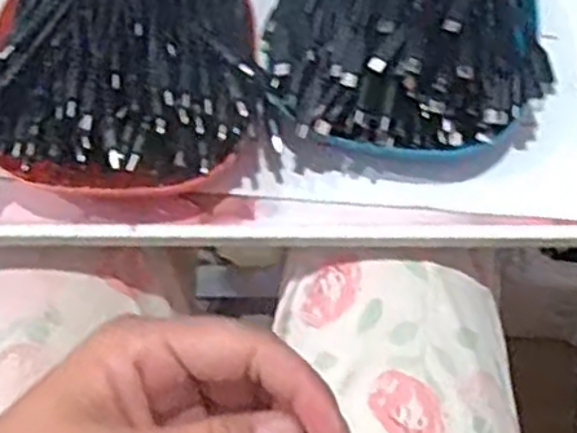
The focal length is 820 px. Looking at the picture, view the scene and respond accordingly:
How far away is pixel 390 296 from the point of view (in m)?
0.437

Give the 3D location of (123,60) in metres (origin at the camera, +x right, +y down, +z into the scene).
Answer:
(-0.075, -0.072, 0.393)

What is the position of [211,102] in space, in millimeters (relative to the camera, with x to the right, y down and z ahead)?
(-35, -53, 393)

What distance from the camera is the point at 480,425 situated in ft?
1.418

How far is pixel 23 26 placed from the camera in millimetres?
411

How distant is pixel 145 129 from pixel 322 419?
18.1 cm

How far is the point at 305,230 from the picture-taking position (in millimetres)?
430

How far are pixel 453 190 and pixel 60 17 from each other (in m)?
0.213

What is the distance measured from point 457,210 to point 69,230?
202 mm

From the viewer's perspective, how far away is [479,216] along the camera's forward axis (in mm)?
430

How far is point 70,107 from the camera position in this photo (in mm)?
386

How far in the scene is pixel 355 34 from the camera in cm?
40.7

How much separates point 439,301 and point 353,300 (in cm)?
4.6

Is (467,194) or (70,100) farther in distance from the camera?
(467,194)

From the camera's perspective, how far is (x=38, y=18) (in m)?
0.412

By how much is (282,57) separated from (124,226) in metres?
0.119

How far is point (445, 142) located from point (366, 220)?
5.8cm

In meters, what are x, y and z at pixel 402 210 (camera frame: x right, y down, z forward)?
(0.061, -0.003, 0.432)

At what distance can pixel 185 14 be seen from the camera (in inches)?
16.15
